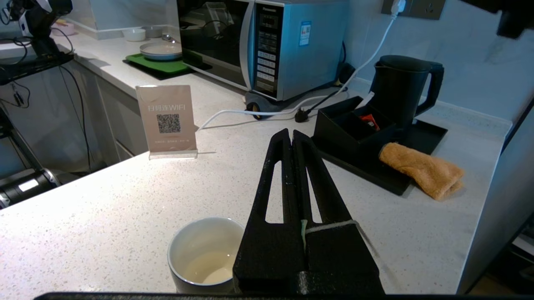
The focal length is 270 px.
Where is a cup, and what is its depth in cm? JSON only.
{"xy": [205, 244], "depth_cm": 32.0}
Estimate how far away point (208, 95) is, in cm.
86.9
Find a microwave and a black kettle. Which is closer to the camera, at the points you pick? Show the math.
Microwave: at (262, 44), depth ≈ 73.4 cm
Black kettle: at (403, 71), depth ≈ 60.5 cm
Depths: 60.5 < 73.4
Closer to the camera: black kettle
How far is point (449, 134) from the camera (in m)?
0.730
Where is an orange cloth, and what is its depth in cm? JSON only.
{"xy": [434, 173], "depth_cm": 52.7}
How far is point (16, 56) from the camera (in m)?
1.049
